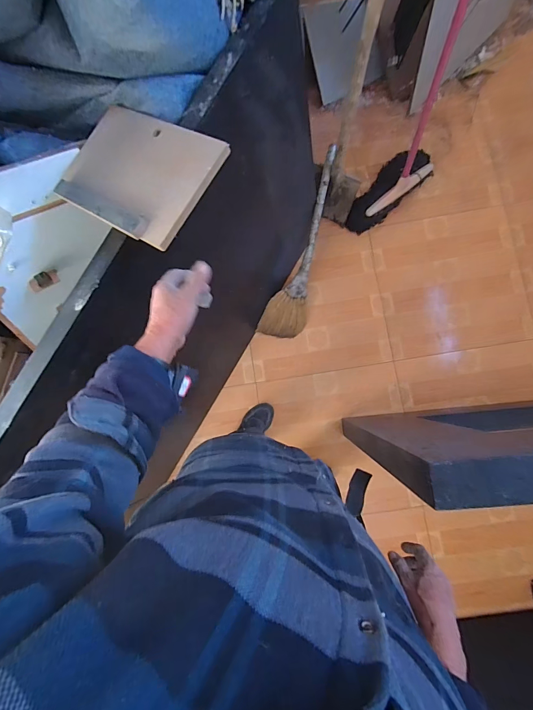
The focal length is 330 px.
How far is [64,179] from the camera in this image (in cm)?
65.0

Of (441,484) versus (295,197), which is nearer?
(441,484)

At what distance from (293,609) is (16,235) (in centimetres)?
86.8

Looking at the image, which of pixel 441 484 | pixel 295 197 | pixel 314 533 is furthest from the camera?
pixel 295 197

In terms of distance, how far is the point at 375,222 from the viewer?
148.7 cm

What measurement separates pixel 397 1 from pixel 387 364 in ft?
4.563

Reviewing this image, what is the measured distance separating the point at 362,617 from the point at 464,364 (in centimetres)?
148.1

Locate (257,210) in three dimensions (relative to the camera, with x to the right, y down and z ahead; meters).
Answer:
(-0.027, -0.453, 1.043)

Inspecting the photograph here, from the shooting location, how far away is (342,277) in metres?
1.492

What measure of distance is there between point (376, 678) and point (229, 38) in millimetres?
911

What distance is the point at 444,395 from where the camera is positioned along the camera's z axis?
1440 mm

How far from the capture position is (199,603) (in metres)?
0.179

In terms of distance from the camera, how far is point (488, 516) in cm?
140.3

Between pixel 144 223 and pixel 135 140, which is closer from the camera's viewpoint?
pixel 144 223

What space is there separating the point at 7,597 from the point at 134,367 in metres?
0.270

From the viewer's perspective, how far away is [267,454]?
0.557 m

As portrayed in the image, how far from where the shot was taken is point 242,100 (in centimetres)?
69.9

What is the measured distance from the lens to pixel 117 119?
2.169 feet

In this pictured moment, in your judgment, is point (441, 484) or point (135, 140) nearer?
point (441, 484)

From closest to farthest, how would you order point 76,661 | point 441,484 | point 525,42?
1. point 76,661
2. point 441,484
3. point 525,42

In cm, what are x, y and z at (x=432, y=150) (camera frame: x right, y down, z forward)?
(75.0, -92.1, 150.5)

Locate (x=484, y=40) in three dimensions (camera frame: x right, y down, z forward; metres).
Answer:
(0.942, -1.359, 1.440)

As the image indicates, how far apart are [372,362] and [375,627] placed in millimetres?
1329
